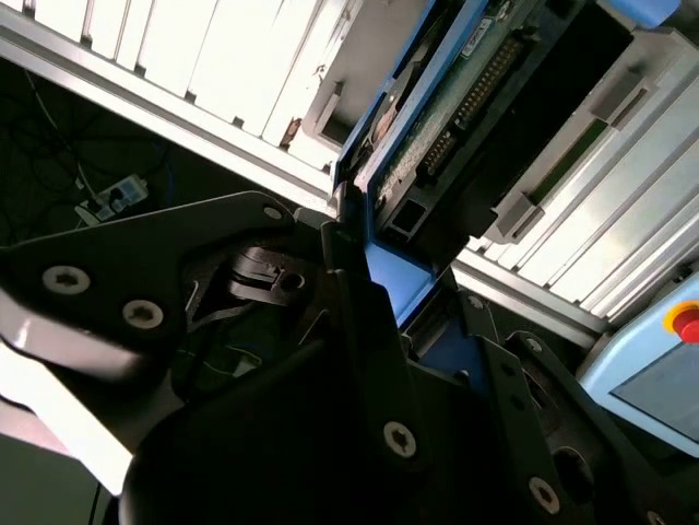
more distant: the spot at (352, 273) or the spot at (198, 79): The spot at (198, 79)
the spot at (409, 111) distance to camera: 148 mm
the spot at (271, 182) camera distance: 366 mm
